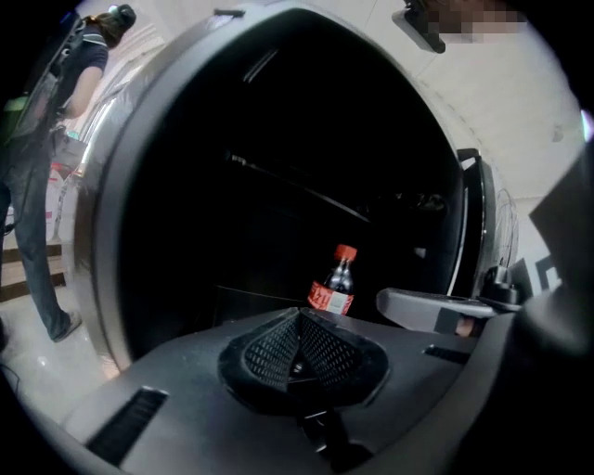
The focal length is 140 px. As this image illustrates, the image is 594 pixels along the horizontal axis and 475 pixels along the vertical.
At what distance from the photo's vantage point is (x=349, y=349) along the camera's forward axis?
0.234 ft

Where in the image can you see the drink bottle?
[334,288]

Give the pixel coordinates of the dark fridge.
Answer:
(111, 213)
